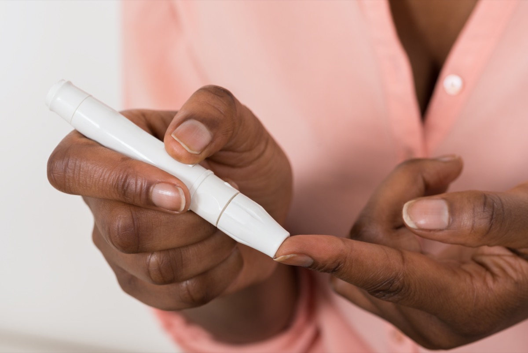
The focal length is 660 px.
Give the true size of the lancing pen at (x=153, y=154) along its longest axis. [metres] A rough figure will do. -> 0.10 m
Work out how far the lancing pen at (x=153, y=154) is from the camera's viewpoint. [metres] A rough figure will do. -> 0.25 m
